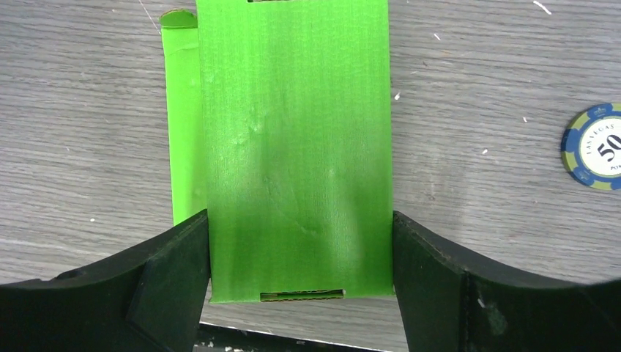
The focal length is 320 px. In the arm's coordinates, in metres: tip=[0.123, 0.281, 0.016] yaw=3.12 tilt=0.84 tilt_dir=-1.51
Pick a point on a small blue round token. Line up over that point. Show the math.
Small blue round token: pixel (592, 138)
Spot straight below the gripper: (300, 218)
Error right in the picture ≈ 0.134 m
Error up in the picture ≈ 0.037 m
Picture right, in the arm's axes = (cos(yaw), sin(yaw)) = (cos(3.12), sin(3.12)) = (-1.000, 0.022)
Picture up, in the arm's axes = (-sin(yaw), cos(yaw)) = (-0.022, -1.000)
Move = error right * picture right + error up * picture up = 0.134 * (-1.000, 0.022) + 0.037 * (-0.022, -1.000) = (-0.135, -0.034) m
Target = tip + move = (0.123, 0.281) + (-0.135, -0.034) = (-0.012, 0.247) m
Length of the move = sqrt((-0.135)^2 + (-0.034)^2) = 0.139 m
Lined up before moving (within 0.02 m)? 0.139 >= 0.02, so no
